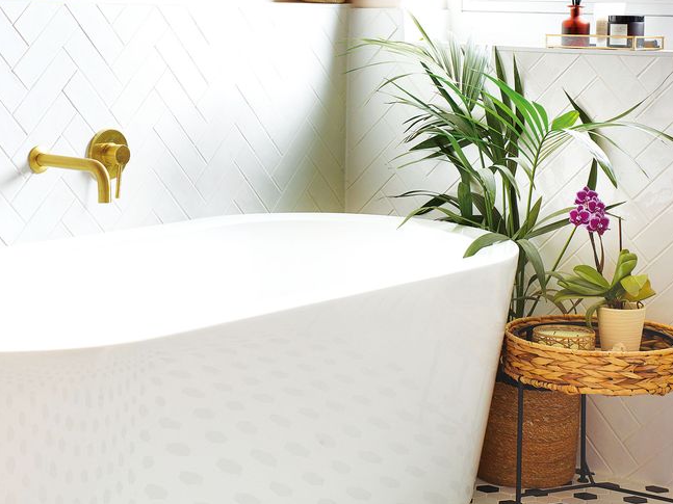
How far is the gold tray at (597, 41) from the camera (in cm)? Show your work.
Endpoints: (544, 41), (666, 43)
Physical span ~ 30.9 cm
Span in pixels = sqrt((666 - 544)**2 + (43 - 41)**2) = 122 px
Focal length ~ 1260 px
Depth = focal length * physical span / span in pixels = 1260 * 30.9 / 122 = 319.1 cm
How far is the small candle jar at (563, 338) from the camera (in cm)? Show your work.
Endpoints: (531, 332), (595, 339)
Physical span ~ 15.8 cm
Span in pixels = sqrt((595 - 531)**2 + (339 - 332)**2) = 64 px
Depth = focal length * physical span / span in pixels = 1260 * 15.8 / 64 = 311.1 cm
